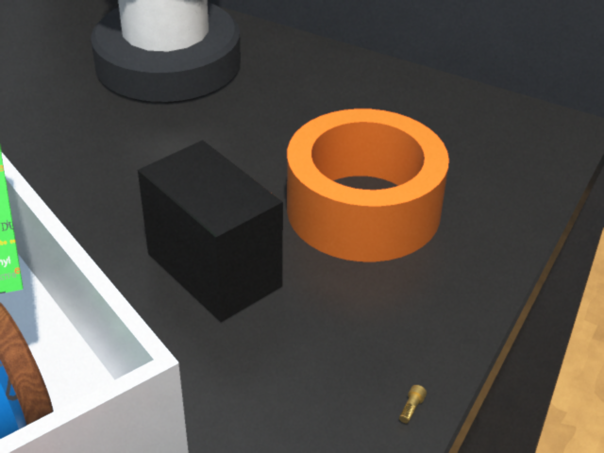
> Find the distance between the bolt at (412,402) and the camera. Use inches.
Approx. 20.6 in
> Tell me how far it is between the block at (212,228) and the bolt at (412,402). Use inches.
Approx. 5.9 in
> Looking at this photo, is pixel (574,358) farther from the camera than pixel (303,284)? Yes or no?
Yes
